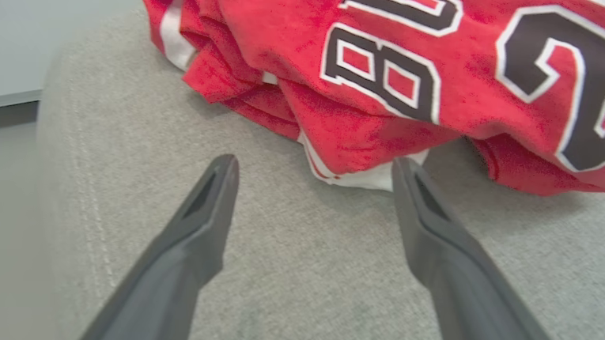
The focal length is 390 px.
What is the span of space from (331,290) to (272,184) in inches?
2.39

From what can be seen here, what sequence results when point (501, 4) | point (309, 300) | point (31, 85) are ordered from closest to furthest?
point (501, 4), point (309, 300), point (31, 85)

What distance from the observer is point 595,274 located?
0.193 meters

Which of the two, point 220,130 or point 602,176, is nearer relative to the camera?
point 602,176

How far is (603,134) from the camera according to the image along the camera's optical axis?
14.6 centimetres

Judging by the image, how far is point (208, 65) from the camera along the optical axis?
0.730 feet

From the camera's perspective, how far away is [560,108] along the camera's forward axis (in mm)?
138

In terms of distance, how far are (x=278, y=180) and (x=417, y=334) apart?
0.310 ft

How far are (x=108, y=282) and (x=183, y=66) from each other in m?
0.133

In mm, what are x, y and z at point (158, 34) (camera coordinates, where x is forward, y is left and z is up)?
(237, 91, 85)

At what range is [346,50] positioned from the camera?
15.8 centimetres

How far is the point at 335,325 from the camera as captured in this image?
16.6 centimetres

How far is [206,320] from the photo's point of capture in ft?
0.553

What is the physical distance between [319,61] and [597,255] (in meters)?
0.174

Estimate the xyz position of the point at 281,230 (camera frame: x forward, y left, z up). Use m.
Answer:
(0.189, 0.010, -0.029)

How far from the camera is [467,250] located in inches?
3.04

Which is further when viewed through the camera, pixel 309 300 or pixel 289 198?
pixel 289 198

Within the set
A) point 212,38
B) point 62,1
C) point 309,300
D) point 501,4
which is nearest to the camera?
point 501,4

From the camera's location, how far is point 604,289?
0.189 meters

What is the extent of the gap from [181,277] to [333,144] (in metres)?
0.107

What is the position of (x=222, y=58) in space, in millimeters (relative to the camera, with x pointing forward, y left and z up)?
(222, 46, 65)

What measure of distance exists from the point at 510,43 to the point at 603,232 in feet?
0.460

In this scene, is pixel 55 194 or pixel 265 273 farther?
pixel 55 194
